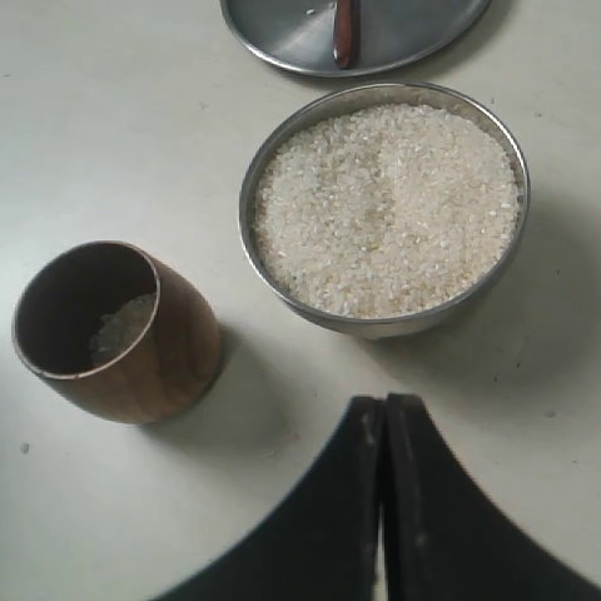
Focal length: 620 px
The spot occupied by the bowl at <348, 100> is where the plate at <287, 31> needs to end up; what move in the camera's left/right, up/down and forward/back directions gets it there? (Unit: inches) Right by 2.0 inches, down by 3.1 inches, back by 4.2 inches
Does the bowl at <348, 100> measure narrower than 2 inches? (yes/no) No
